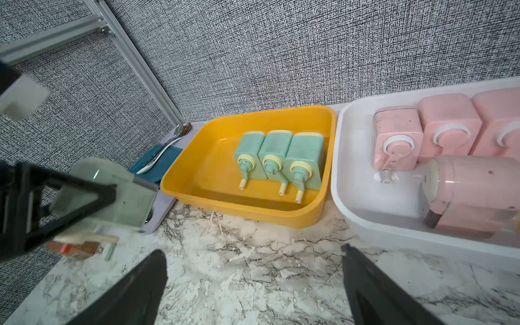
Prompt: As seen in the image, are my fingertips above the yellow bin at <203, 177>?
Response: no

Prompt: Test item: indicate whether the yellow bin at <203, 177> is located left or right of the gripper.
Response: left

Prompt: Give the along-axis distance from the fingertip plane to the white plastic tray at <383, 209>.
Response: 15.0 cm

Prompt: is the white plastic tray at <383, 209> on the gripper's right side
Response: yes

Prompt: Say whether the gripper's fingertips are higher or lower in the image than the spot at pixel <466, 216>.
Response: lower

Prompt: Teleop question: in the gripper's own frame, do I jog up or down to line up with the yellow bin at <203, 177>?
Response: down

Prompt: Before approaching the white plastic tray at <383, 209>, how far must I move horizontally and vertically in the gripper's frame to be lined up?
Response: right 19.3 cm, down 9.8 cm

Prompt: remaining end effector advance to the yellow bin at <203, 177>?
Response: 35.0 cm

